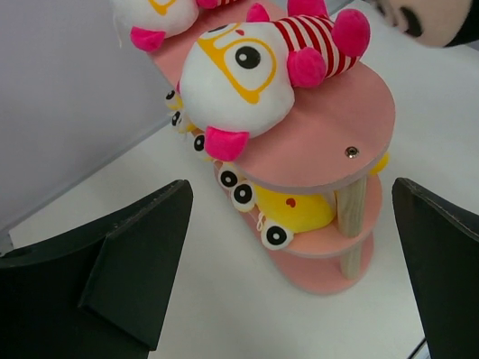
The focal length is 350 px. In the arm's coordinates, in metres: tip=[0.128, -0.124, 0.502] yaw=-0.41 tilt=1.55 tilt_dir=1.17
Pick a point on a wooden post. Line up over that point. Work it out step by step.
Wooden post: pixel (352, 196)
Where the gripper would land: below the picture
Error right in the picture ≈ 0.032 m
Error up in the picture ≈ 0.105 m
Picture right, in the arm's axes = (cos(yaw), sin(yaw)) = (cos(-0.41), sin(-0.41)) = (0.917, -0.399)
Picture up, in the arm's axes = (-sin(yaw), cos(yaw)) = (0.399, 0.917)
Move = error right × picture right + error up × picture up = 0.032 × (0.917, -0.399) + 0.105 × (0.399, 0.917) = (0.071, 0.084) m
Goal = tip + move = (0.128, -0.124) + (0.071, 0.084) = (0.199, -0.040) m
Length of the move = √(0.071² + 0.084²) = 0.110 m
Lined up before moving (within 0.02 m)? 0.110 ≥ 0.02, so no
